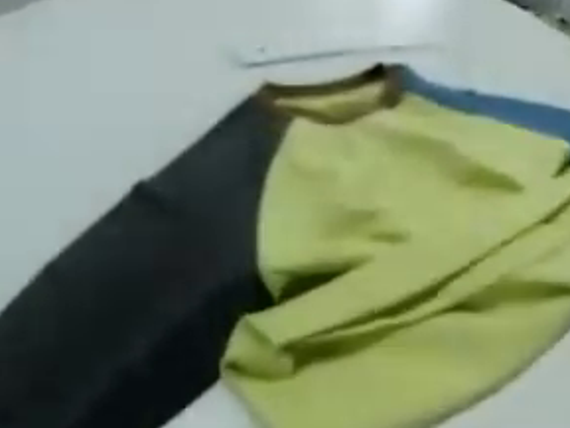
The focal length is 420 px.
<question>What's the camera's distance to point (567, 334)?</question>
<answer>About 202 millimetres</answer>
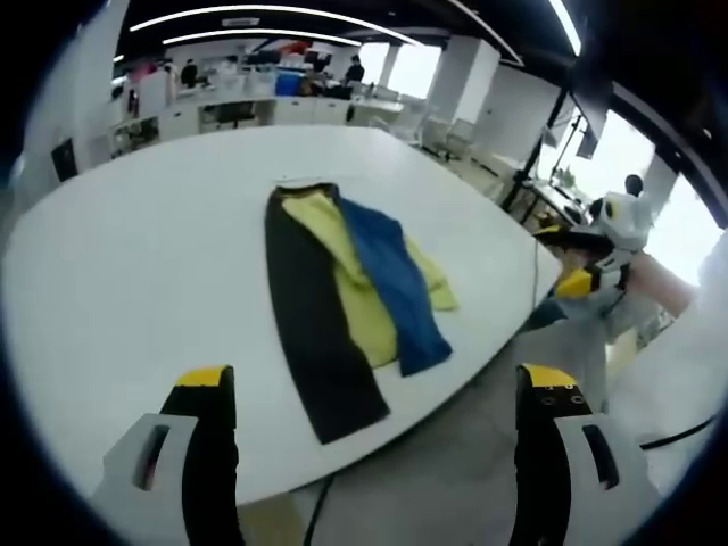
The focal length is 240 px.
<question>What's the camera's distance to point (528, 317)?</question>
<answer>About 424 millimetres</answer>
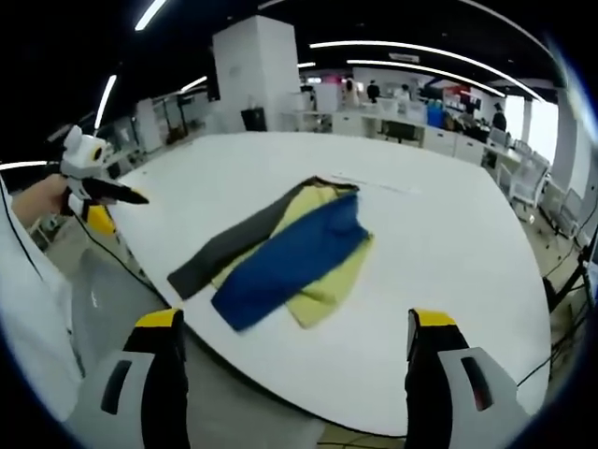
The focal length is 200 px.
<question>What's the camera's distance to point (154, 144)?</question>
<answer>About 5337 millimetres</answer>
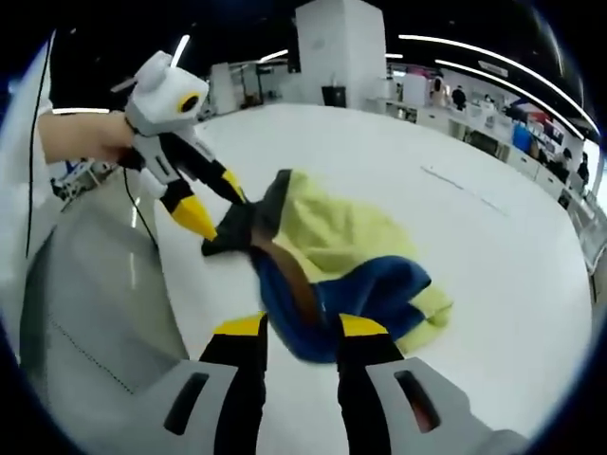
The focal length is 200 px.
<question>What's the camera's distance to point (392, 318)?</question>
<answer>About 144 millimetres</answer>
